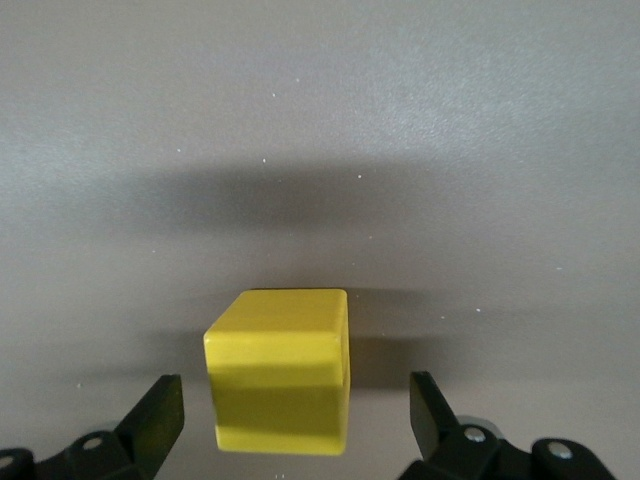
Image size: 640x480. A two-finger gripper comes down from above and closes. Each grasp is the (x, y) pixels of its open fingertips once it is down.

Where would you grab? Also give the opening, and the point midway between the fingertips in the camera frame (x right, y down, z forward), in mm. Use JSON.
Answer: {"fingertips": [[200, 358], [386, 362]], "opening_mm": 84, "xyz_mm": [-14, 53, 172]}

